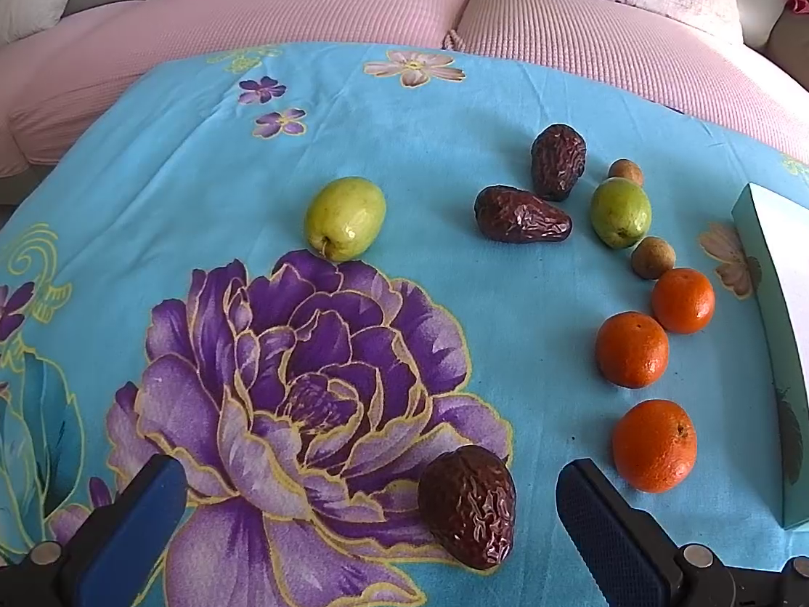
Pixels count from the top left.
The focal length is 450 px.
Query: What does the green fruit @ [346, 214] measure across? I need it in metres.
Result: 0.037 m
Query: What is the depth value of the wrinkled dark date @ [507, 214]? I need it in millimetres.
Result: 217 mm
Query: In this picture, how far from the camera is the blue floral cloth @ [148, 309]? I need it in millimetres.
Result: 212 mm
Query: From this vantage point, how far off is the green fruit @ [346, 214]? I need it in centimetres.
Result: 21.5 cm
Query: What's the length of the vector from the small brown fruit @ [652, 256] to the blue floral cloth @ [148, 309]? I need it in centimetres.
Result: 27.3 cm
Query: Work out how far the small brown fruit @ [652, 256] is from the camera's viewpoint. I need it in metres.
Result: 0.208 m
